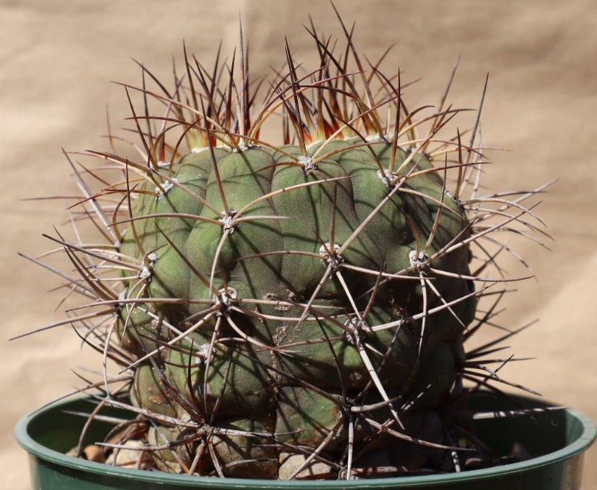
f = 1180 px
Can you estimate how wide the cactus crown actually is? Round it. Tell me briefly. Roughly 12cm.
Report the depth value at the cactus crown. Round it. Tell me briefly. The depth is 27cm.
